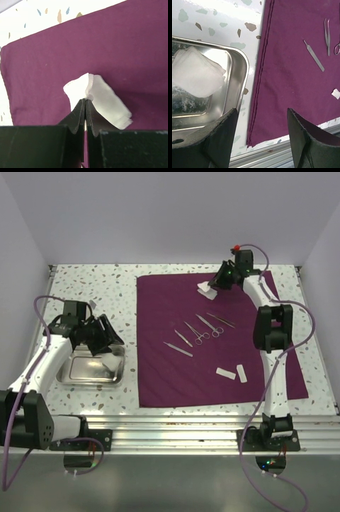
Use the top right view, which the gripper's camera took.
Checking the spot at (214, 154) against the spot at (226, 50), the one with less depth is the spot at (214, 154).
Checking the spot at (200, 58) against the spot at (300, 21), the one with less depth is the spot at (200, 58).
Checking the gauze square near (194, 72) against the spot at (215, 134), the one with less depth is the spot at (215, 134).
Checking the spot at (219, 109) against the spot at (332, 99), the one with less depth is the spot at (219, 109).
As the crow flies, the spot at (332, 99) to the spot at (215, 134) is 458mm.
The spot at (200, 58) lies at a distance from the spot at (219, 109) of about 99mm.
